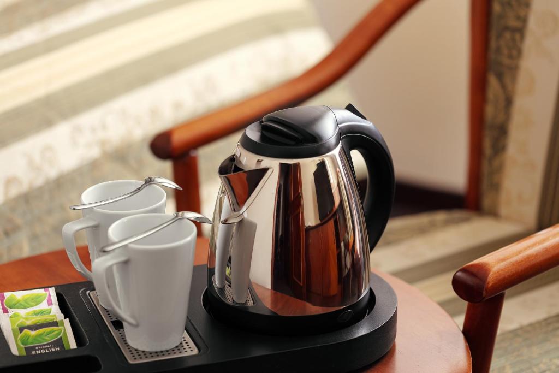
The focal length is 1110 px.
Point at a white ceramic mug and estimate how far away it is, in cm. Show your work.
Pixel: (150, 279)
Edges: (149, 213), (150, 350)
Size in the image = √((150 − 149)² + (350 − 213)²) = 137 px
Real size ≈ 12.0 cm
Distance from the camera = focal length × real size / size in the image = 1110 × 12.0 / 137 = 97.2 cm
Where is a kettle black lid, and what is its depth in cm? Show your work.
Pixel: (293, 133)
Edges: (239, 141), (338, 127)
Size in the image = √((338 − 239)² + (141 − 127)²) = 100 px
Real size ≈ 9.0 cm
Distance from the camera = focal length × real size / size in the image = 1110 × 9.0 / 100 = 99.9 cm
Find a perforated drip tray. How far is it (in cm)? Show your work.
Pixel: (139, 354)
Edges: (89, 295), (196, 354)
Size in the image = √((196 − 89)² + (354 − 295)²) = 122 px
Real size ≈ 11.1 cm
Distance from the camera = focal length × real size / size in the image = 1110 × 11.1 / 122 = 101.0 cm
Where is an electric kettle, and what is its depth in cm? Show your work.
Pixel: (298, 223)
Edges: (266, 332), (333, 109)
Size in the image = √((333 − 266)² + (332 − 109)²) = 233 px
Real size ≈ 21.4 cm
Distance from the camera = focal length × real size / size in the image = 1110 × 21.4 / 233 = 101.9 cm
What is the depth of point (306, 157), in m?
0.997
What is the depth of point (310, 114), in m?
1.013
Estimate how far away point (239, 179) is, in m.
0.993
